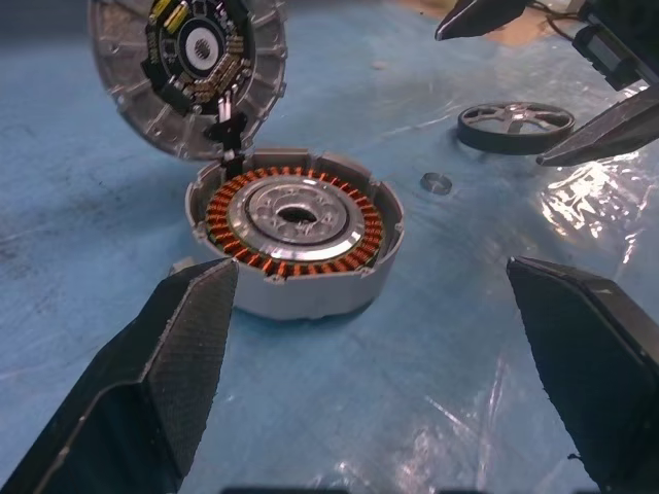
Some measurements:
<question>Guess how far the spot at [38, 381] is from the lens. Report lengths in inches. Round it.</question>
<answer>5 inches.</answer>
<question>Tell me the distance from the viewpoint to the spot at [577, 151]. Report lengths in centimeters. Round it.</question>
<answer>16 centimeters.</answer>
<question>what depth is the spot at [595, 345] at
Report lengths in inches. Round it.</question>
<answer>3 inches.</answer>
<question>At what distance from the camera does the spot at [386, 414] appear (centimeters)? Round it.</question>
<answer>15 centimeters.</answer>
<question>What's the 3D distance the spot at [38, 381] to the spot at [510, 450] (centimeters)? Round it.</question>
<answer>17 centimeters.</answer>
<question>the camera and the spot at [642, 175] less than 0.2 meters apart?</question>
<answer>No.</answer>
